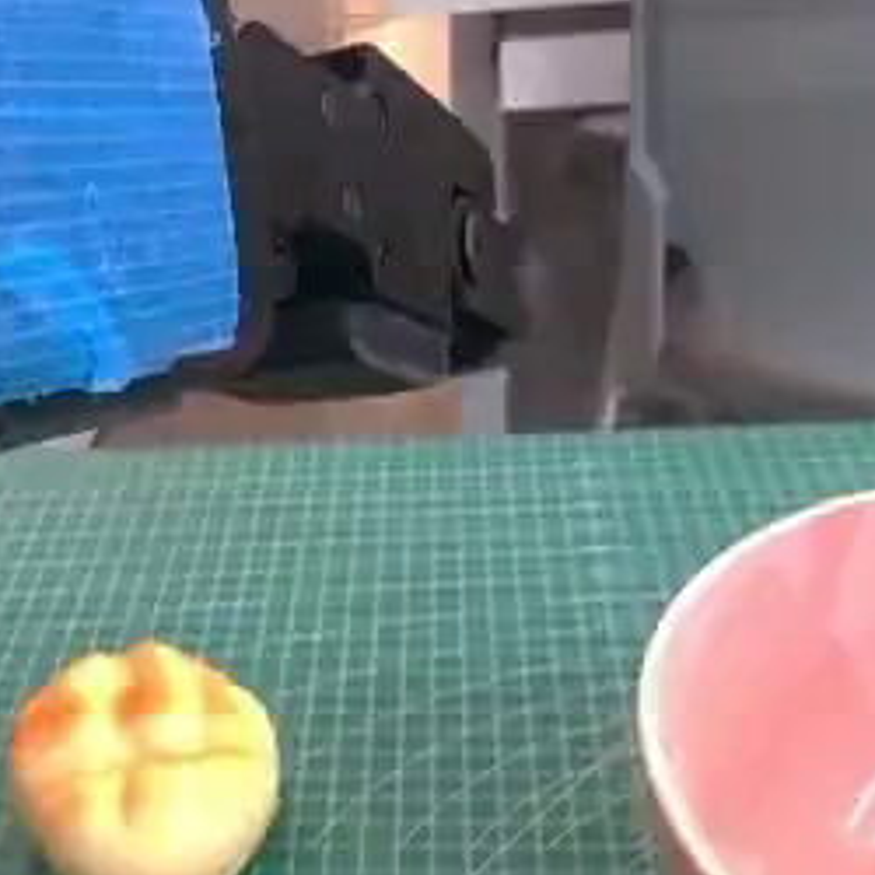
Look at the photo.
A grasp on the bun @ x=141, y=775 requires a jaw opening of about 73 mm.
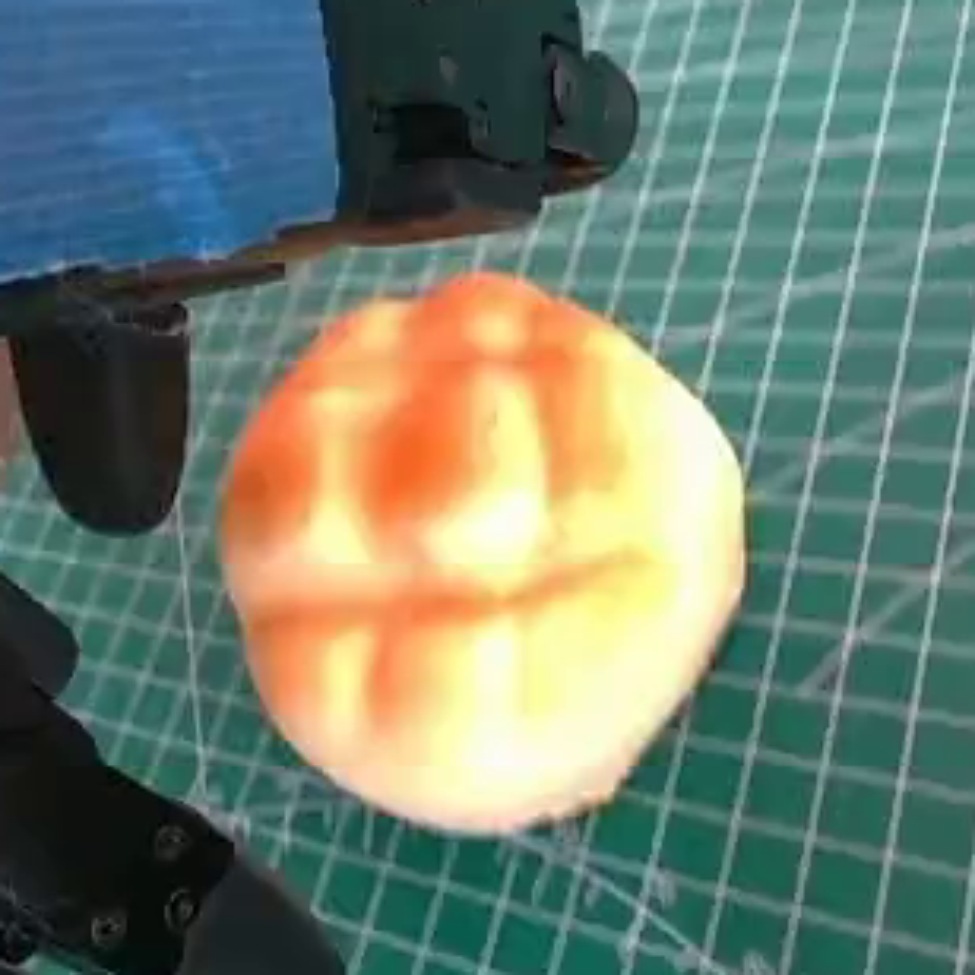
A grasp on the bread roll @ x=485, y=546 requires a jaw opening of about 71 mm.
